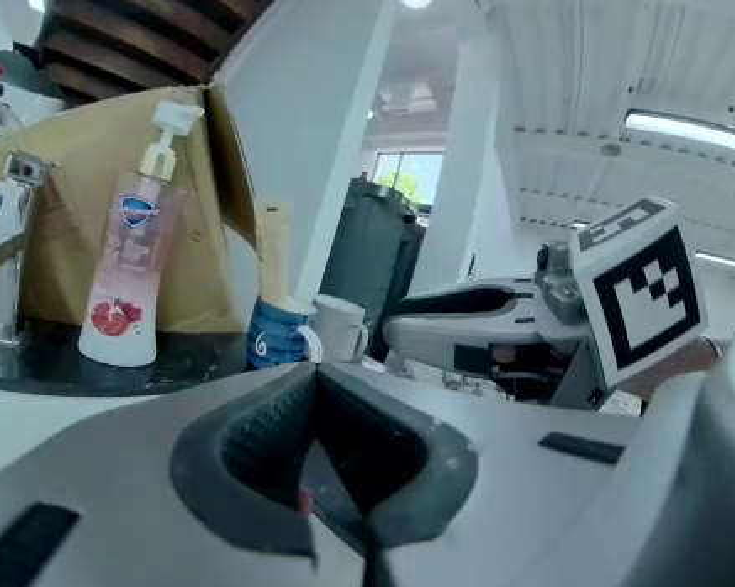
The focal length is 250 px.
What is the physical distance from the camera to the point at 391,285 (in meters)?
1.506

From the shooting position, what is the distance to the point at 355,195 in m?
0.949

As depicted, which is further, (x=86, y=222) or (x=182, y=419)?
(x=86, y=222)

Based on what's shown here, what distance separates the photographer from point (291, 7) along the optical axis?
89.7cm

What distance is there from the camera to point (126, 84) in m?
0.860

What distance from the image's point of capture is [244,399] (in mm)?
73

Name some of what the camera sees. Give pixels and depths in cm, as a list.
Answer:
- cup [280, 330]: 26.6 cm
- toothbrush [273, 253]: 24.5 cm

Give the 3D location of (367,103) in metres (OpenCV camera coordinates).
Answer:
(0.026, -0.620, 0.699)

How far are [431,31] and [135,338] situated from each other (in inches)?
106.12

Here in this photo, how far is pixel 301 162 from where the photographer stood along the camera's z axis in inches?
29.75

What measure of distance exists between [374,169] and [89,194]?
12.347 feet

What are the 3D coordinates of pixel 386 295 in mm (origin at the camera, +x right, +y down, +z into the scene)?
(96, 10, 1353)

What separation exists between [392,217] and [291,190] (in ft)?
1.754

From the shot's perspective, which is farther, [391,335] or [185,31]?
[185,31]

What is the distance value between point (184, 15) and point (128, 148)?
67.14 inches

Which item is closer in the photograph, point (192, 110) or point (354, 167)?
point (192, 110)

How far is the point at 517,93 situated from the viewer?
1.914 m

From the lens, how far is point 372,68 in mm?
662
